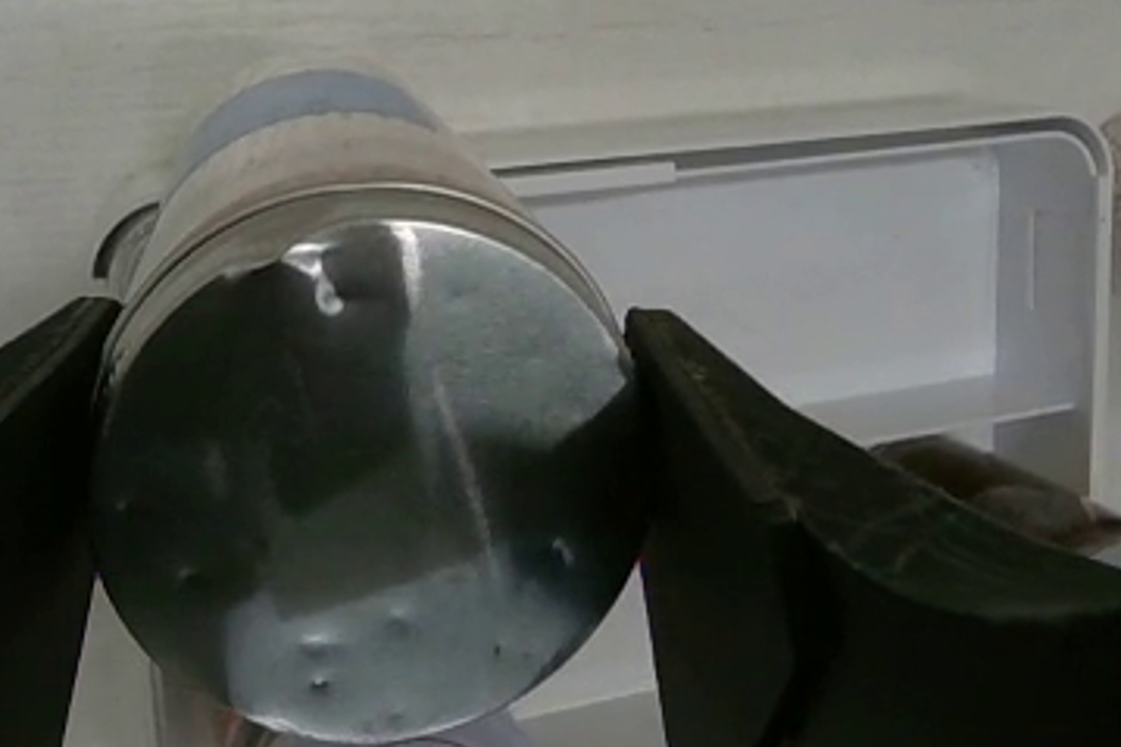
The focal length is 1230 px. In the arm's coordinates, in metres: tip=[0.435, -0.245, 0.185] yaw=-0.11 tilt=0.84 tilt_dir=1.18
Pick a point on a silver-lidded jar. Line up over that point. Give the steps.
Silver-lidded jar: at (373, 482)
Going straight down, the gripper lands at: (372, 334)
Error right in the image ≈ -0.008 m
Error up in the image ≈ -0.008 m
Image right, in the arm's axes = (cos(yaw), sin(yaw)) = (cos(-0.11), sin(-0.11)) = (0.994, -0.110)
Image up, in the arm's axes = (-sin(yaw), cos(yaw)) = (0.110, 0.994)
Move = error right × image right + error up × image up = -0.008 × (0.994, -0.110) + (-0.008) × (0.110, 0.994) = (-0.009, -0.007) m
New position = tip + move = (0.435, -0.245) + (-0.009, -0.007) = (0.426, -0.252) m
Distance to move = √((-0.009)² + (-0.007)²) = 0.011 m
Lined up already (within 0.02 m)? 0.011 < 0.02, so yes
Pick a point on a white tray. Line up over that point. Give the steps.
White tray: at (894, 264)
Going straight down, the gripper lands at: (372, 334)
Error right in the image ≈ 0.203 m
Error up in the image ≈ -0.021 m (as if seen from straight overhead; perspective puts the point's pixel above the landing spot)
Image right, in the arm's axes = (cos(yaw), sin(yaw)) = (cos(-0.11), sin(-0.11)) = (0.994, -0.110)
Image up, in the arm's axes = (-sin(yaw), cos(yaw)) = (0.110, 0.994)
Move = error right × image right + error up × image up = 0.203 × (0.994, -0.110) + (-0.021) × (0.110, 0.994) = (0.199, -0.043) m
New position = tip + move = (0.435, -0.245) + (0.199, -0.043) = (0.634, -0.288) m
Distance to move = √(0.199² + (-0.043)²) = 0.204 m
Lined up already (within 0.02 m)? 0.204 ≥ 0.02, so no
